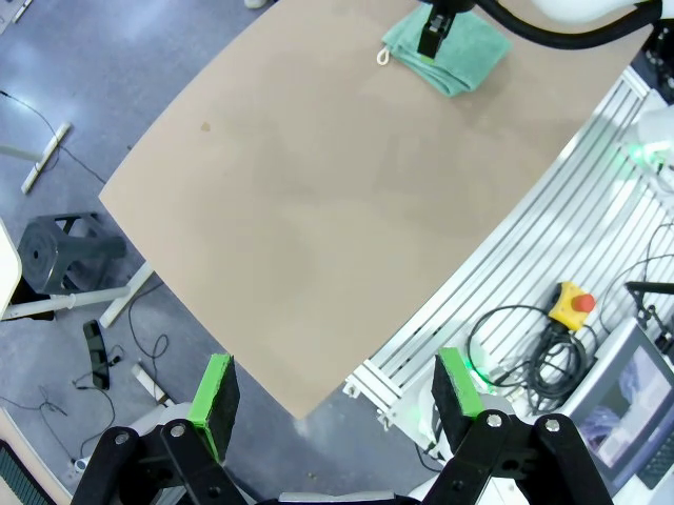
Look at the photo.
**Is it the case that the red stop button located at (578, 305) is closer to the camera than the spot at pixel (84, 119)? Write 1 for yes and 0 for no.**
1

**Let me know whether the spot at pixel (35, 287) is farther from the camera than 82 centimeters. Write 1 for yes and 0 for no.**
1

